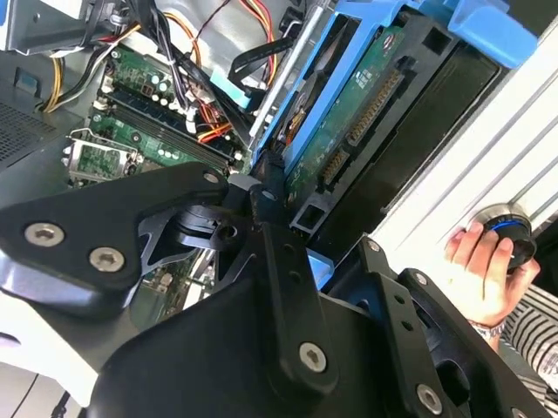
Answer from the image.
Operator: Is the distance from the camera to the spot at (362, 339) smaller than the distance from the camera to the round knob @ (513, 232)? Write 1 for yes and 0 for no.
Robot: 1
